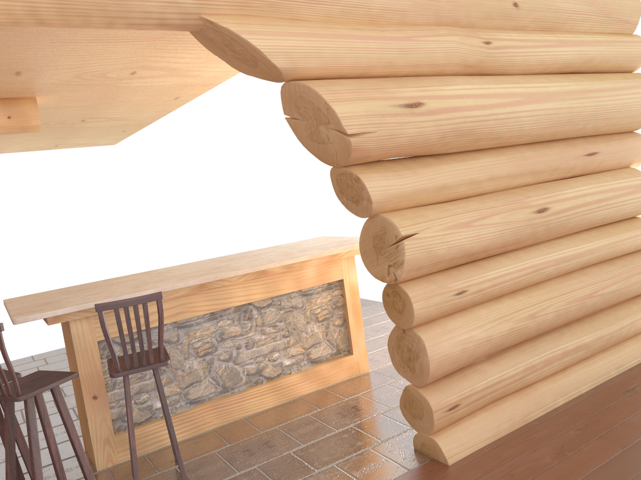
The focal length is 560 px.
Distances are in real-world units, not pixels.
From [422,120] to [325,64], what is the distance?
702 mm

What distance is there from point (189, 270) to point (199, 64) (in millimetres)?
1821

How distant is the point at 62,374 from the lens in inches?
144

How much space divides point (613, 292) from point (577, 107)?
155 cm

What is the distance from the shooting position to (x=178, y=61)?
4686 millimetres

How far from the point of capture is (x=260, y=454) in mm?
3986

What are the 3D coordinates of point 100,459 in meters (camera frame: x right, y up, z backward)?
(-1.61, -1.61, -4.07)

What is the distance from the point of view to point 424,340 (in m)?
3.51

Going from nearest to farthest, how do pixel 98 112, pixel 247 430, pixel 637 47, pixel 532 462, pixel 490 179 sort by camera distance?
pixel 532 462 → pixel 490 179 → pixel 247 430 → pixel 637 47 → pixel 98 112

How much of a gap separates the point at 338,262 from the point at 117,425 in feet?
7.52

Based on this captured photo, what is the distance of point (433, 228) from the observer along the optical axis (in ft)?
11.5

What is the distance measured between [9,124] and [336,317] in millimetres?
3572

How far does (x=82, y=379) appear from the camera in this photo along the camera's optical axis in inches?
157

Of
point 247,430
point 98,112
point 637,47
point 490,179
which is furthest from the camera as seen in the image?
point 98,112

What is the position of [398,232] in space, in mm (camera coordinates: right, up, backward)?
(473, 47, -3367)

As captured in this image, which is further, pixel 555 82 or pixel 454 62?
pixel 555 82

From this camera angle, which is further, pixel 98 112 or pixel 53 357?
pixel 53 357

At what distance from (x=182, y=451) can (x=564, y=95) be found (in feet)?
12.9

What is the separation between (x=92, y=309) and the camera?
3.98 metres

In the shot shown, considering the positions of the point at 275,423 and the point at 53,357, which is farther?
the point at 53,357

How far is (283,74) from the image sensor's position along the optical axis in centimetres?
307

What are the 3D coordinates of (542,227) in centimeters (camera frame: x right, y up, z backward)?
(163, 9, -408)

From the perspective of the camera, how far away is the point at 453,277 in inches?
145
